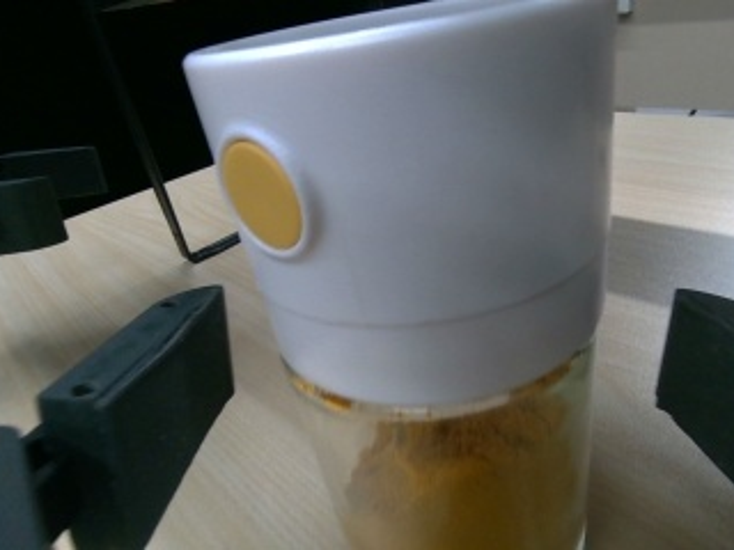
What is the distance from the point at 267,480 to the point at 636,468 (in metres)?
0.132

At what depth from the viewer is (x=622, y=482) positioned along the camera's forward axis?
0.525 ft

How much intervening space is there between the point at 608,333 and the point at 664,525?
0.098 metres

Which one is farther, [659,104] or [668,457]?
[659,104]

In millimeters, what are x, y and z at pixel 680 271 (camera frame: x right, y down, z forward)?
(168, -2, 256)

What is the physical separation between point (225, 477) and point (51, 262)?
0.992 ft

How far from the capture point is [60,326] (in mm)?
315

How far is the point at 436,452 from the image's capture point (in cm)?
8.7

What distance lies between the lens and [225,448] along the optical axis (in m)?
0.206

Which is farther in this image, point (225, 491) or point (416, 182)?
point (225, 491)

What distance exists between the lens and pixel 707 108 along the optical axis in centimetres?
109.8

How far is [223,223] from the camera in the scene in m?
0.423

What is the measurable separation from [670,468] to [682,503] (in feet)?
0.042

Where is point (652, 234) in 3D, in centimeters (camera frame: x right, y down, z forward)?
(17.6, -2.5, 29.6)

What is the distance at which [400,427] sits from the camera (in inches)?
3.41

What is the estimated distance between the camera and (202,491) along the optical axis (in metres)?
0.190

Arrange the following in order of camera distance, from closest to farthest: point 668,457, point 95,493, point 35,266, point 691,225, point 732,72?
point 95,493 < point 668,457 < point 691,225 < point 35,266 < point 732,72

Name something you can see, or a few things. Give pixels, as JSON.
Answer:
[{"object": "jar", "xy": [427, 264]}]
